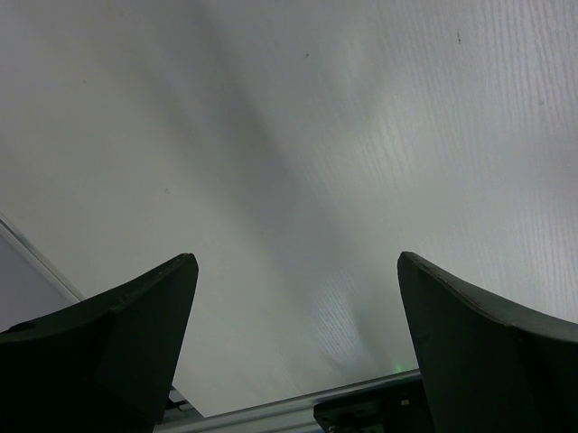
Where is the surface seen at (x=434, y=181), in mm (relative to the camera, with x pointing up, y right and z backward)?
(24, 96, -239)

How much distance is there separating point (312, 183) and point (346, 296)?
108mm

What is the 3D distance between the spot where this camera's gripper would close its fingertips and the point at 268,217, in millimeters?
115

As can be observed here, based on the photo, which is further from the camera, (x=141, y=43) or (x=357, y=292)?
(x=357, y=292)

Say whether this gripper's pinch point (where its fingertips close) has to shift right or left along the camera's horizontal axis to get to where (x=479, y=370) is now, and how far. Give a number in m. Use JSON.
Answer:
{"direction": "right", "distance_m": 0.043}

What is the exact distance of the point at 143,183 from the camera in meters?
0.253

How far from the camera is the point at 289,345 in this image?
33.2cm

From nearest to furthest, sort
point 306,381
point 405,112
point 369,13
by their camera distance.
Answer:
point 369,13 < point 405,112 < point 306,381

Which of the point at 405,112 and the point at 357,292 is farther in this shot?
the point at 357,292

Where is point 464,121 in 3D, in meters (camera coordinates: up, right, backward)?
(0.059, 0.106, -0.217)

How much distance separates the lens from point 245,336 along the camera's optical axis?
0.329 meters

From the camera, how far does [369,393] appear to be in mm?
363

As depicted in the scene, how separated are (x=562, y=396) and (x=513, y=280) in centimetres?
25.5

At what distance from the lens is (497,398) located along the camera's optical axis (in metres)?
0.075

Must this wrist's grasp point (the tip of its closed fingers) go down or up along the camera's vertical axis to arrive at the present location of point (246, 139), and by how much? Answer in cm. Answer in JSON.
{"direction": "up", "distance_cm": 7.0}

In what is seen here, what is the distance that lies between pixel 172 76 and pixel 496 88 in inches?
7.63

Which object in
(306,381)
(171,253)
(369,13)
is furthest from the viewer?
(306,381)

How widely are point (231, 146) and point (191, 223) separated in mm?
71

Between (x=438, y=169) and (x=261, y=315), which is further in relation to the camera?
(x=261, y=315)

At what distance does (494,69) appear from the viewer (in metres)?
0.201

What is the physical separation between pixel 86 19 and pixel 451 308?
23.8cm

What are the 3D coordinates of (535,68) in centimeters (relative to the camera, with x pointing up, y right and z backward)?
(8.5, 13.8, -20.0)

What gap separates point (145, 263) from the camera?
29.1 cm

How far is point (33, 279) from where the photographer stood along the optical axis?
0.312 m

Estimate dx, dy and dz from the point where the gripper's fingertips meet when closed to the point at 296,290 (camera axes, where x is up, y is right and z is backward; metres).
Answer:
(-0.042, 0.002, -0.146)

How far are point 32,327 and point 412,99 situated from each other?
0.211 metres

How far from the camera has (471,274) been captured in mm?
277
